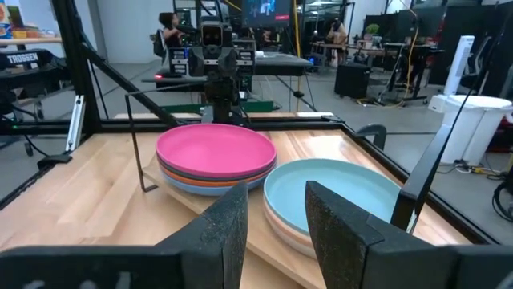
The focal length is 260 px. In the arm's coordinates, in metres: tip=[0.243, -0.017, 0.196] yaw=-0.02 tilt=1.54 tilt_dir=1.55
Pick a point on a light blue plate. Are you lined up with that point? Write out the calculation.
Light blue plate: pixel (355, 181)
Where the gripper would land if lowered vertically: below the picture
Gap right in the picture ≈ 0.146 m
Gap up in the picture ≈ 0.248 m
Picture right, in the arm's axes = (cos(yaw), sin(yaw)) = (cos(-0.02), sin(-0.02)) = (1.000, -0.020)
Picture up, in the arm's axes = (-sin(yaw), cos(yaw)) = (0.020, 1.000)
Move = gap right × picture right + gap up × picture up = 0.146 × (1.000, -0.020) + 0.248 × (0.020, 1.000) = (0.151, 0.245) m
New position = tip + move = (0.243, -0.017) + (0.151, 0.245) = (0.394, 0.228) m
Length of the move = √(0.151² + 0.245²) = 0.288 m
Lined up (within 0.02 m)? 0.288 ≥ 0.02, so no
